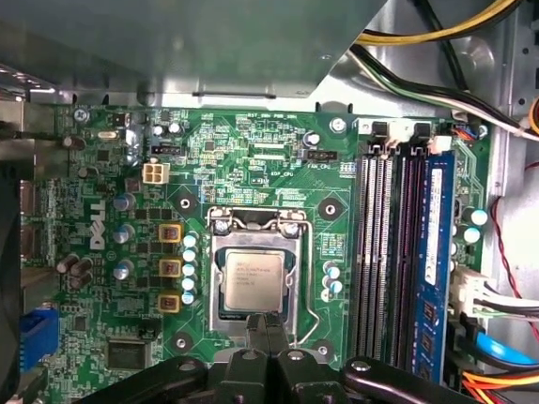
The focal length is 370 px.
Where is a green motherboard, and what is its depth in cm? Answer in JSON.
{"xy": [157, 183], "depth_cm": 18.4}
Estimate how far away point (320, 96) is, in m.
0.20
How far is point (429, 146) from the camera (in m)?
0.18
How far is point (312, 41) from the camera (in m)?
0.11
